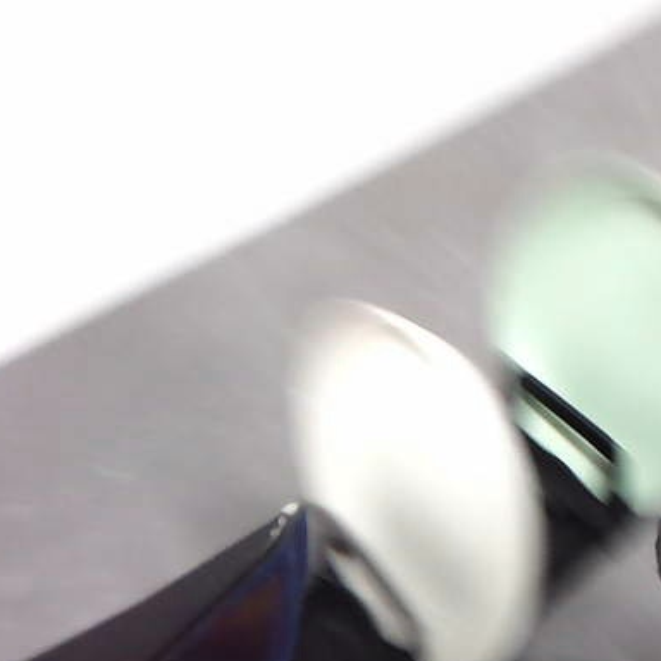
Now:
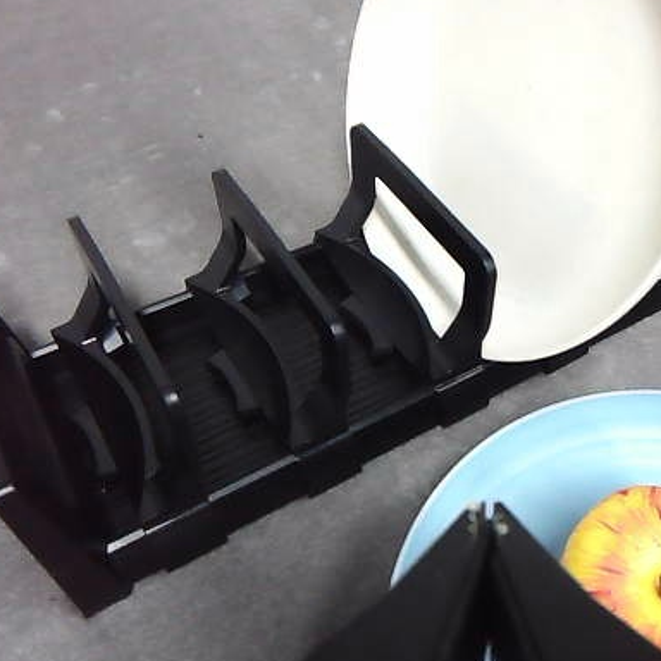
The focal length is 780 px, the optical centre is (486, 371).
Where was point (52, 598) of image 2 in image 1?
out of view
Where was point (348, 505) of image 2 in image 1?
out of view
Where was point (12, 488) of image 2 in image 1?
out of view
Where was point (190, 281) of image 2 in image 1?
hidden
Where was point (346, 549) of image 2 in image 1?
out of view
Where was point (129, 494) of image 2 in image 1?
out of view
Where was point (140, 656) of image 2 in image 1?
out of view
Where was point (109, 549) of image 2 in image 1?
out of view
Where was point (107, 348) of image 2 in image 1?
out of view
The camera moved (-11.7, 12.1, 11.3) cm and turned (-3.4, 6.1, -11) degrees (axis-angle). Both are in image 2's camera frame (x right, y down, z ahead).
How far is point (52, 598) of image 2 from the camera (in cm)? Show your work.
Same point in image 1: out of view, so can't triangulate
Estimated depth ≈ 28.2 cm
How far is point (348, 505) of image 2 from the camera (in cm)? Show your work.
Same point in image 1: out of view, so can't triangulate
Estimated depth ≈ 31.3 cm
